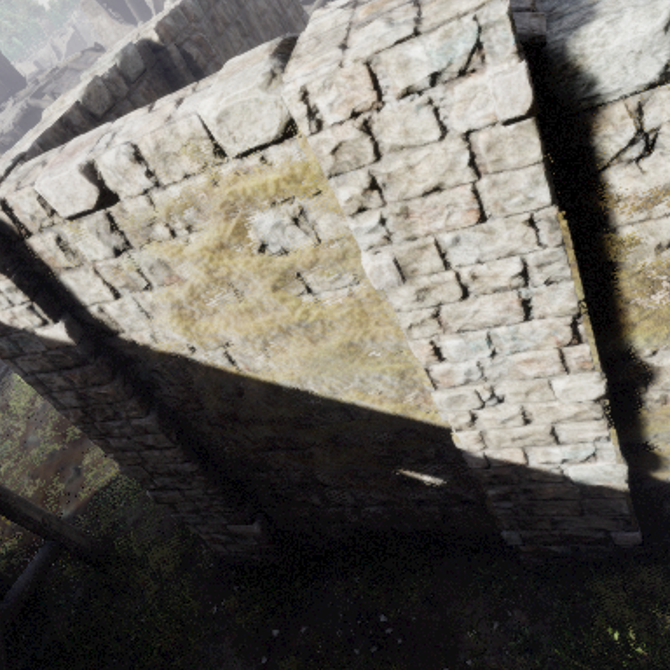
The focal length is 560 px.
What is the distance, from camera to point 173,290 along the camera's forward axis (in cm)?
517

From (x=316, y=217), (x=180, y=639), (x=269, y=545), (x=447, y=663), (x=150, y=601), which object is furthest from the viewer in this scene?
(x=150, y=601)

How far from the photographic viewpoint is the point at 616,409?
5.50m

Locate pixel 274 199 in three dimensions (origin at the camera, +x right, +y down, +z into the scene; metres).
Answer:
(-0.48, -1.06, 4.23)

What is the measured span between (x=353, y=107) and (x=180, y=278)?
251cm

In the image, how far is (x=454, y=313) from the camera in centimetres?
448

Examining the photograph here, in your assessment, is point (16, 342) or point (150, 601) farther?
point (150, 601)

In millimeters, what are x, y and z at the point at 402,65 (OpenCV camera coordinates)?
(360, -1523, 3110)

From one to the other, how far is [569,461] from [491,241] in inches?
109

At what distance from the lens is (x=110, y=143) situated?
4.28 metres

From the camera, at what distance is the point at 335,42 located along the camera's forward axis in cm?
338

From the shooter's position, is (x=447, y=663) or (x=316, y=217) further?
(x=447, y=663)

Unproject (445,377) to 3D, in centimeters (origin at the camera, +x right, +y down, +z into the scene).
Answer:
(92, 35, 507)

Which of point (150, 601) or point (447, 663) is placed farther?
point (150, 601)

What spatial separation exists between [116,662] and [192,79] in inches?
399

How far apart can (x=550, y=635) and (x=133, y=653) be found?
693cm

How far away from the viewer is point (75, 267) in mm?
5189

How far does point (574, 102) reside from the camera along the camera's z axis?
3.49 metres

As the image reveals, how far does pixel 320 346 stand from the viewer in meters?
5.44

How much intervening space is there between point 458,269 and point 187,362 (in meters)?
3.24

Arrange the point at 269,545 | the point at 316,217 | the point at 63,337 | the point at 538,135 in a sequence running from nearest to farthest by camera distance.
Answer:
the point at 538,135
the point at 316,217
the point at 63,337
the point at 269,545

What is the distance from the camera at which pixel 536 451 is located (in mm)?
5681

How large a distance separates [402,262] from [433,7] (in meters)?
1.68
